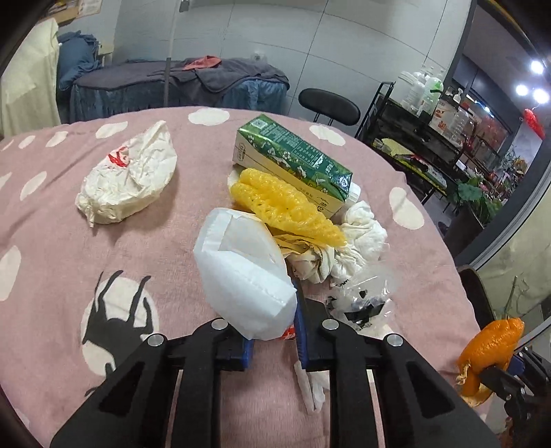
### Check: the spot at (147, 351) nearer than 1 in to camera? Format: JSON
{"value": false}

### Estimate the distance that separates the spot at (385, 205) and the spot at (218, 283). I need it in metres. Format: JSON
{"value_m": 0.232}

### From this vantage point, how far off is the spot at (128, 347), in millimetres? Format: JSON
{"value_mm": 88}

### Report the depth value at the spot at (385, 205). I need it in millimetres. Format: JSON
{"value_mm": 239}

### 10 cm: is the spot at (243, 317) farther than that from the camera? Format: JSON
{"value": false}

